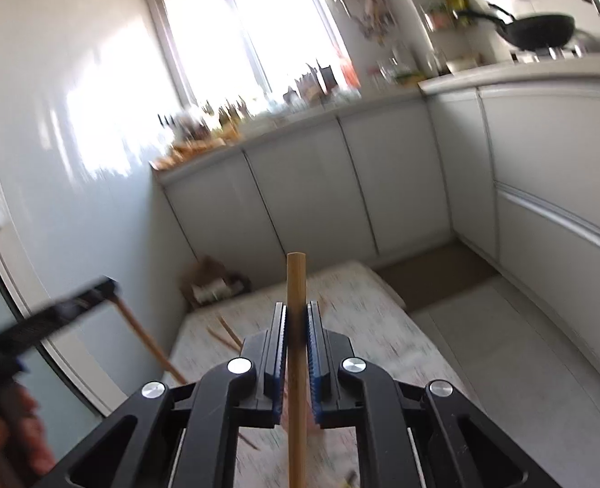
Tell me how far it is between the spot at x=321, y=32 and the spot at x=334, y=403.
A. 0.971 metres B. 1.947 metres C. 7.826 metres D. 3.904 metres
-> B
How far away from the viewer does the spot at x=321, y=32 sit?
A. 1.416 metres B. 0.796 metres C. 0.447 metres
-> A
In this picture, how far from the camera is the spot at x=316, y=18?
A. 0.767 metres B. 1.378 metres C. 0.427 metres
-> B
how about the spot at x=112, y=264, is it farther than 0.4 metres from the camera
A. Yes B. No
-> A
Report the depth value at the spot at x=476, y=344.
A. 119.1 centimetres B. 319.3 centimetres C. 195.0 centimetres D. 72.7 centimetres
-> D
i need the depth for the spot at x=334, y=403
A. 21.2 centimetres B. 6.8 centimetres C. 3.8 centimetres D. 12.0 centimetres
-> B
